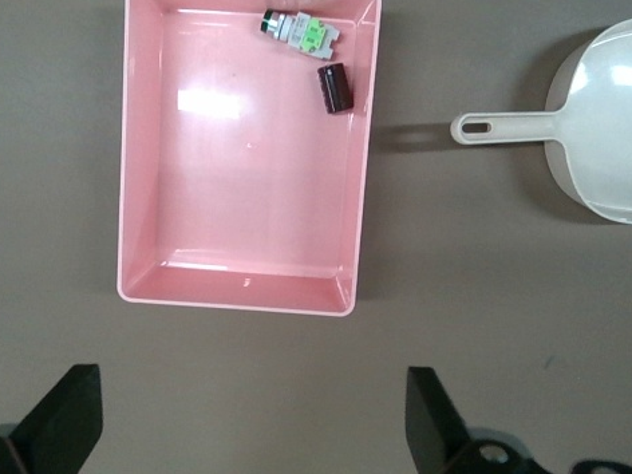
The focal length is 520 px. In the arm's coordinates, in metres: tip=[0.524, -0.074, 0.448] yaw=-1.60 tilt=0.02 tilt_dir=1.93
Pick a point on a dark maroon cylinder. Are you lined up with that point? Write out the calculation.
Dark maroon cylinder: at (335, 90)
Going straight down, the gripper lands at: (284, 218)
Gap right in the picture ≈ 0.060 m
Gap up in the picture ≈ 0.144 m
Picture right, in the arm's axes = (cos(yaw), sin(yaw)) = (cos(-1.60), sin(-1.60)) = (-0.029, -1.000)
Picture up, in the arm's axes = (-sin(yaw), cos(yaw)) = (1.000, -0.029)
Move = gap right × picture right + gap up × picture up = 0.060 × (-0.029, -1.000) + 0.144 × (1.000, -0.029) = (0.142, -0.064) m
Target = tip + move = (0.524, -0.074) + (0.142, -0.064) = (0.666, -0.138) m
Length of the move = √(0.142² + (-0.064)²) = 0.156 m
Lined up (within 0.02 m)? 0.156 ≥ 0.02, so no
